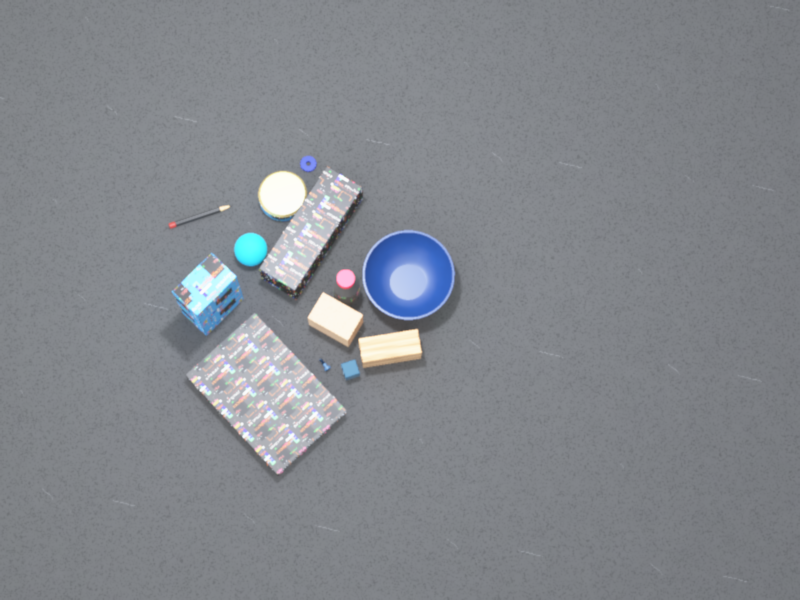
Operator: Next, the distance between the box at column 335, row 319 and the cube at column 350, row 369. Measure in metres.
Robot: 0.1
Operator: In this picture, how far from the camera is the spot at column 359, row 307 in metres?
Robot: 3.0
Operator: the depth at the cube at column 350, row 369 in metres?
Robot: 3.0
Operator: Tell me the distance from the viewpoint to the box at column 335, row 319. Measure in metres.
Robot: 3.0
